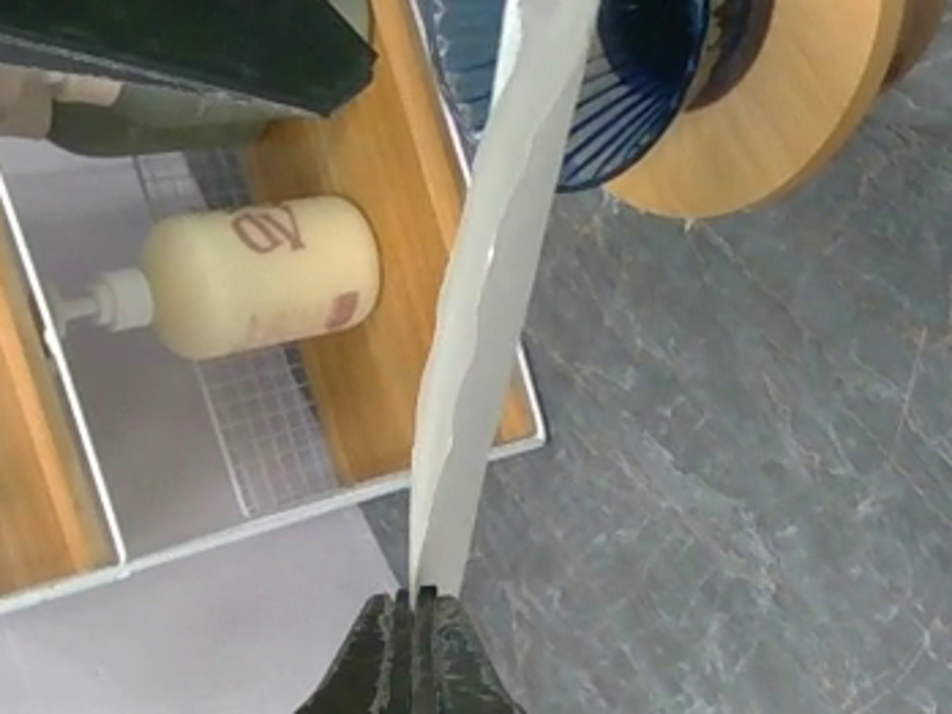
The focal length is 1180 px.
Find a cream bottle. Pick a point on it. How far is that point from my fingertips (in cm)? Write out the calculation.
Where the fingertips would meet: at (416, 625), depth ~ 14.9 cm
Cream bottle: at (255, 276), depth ~ 61.5 cm
Ahead = object depth - fingertip depth = 61.5 - 14.9 = 46.6 cm
Right of the fingertips ~ -9.0 cm
Down from the fingertips ~ -12.3 cm
Distance = sqrt(ahead**2 + right**2 + down**2) = sqrt(46.6**2 + (-9.0)**2 + (-12.3)**2) = 49.0 cm
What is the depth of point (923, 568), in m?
0.470
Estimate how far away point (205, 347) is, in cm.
62.1
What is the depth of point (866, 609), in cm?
49.4
